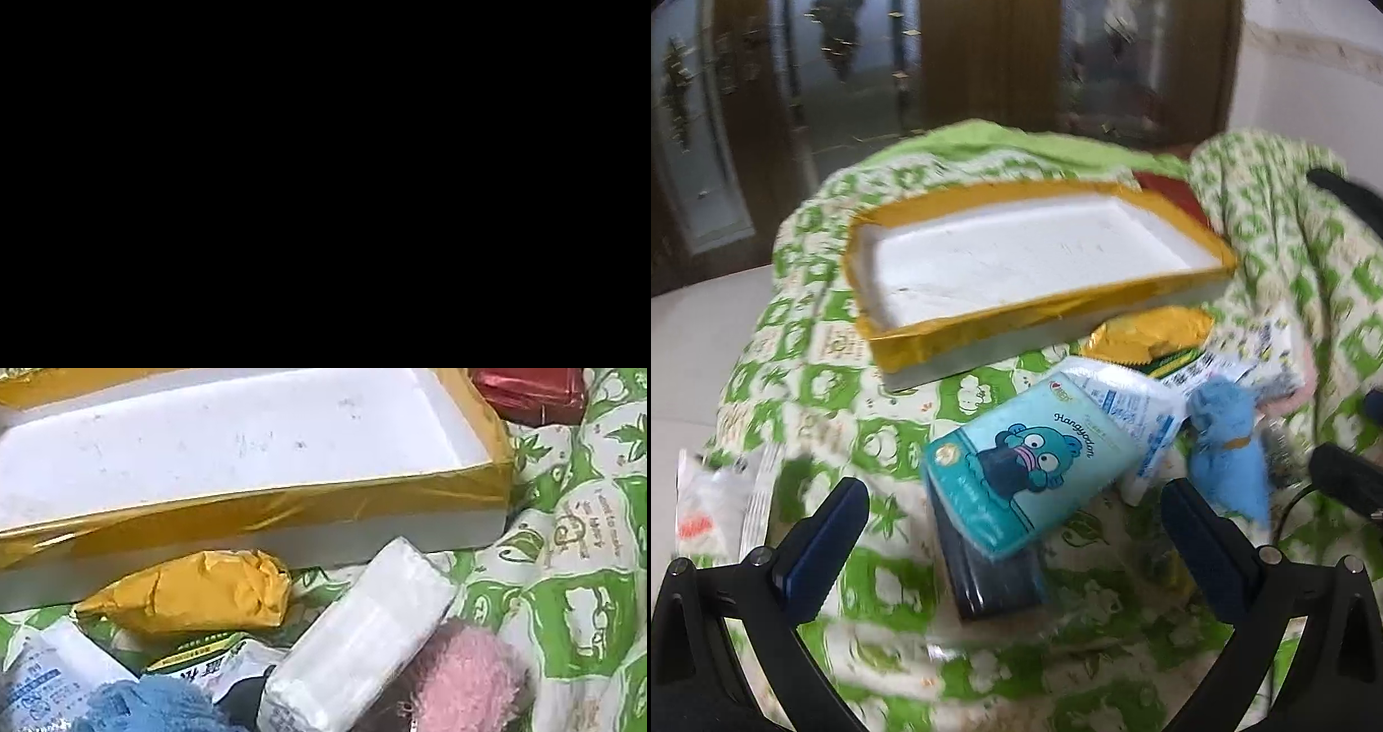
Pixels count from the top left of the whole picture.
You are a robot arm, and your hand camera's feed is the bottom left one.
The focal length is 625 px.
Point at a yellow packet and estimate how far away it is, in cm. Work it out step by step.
Location: (202, 591)
Edges: (73, 607), (293, 586)
Apparent size = sqrt((293 - 73)^2 + (607 - 586)^2) = 221 px
Real size ≈ 7.2 cm
Depth = focal length * real size / apparent size = 625 * 7.2 / 221 = 20.4 cm
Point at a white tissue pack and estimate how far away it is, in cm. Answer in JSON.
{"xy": [363, 663], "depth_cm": 14.6}
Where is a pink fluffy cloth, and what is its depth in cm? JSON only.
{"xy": [444, 724], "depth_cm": 15.2}
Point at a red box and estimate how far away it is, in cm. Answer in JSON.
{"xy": [531, 368], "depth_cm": 31.0}
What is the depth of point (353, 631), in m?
0.148
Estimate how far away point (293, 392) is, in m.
0.358
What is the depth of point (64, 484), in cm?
32.9
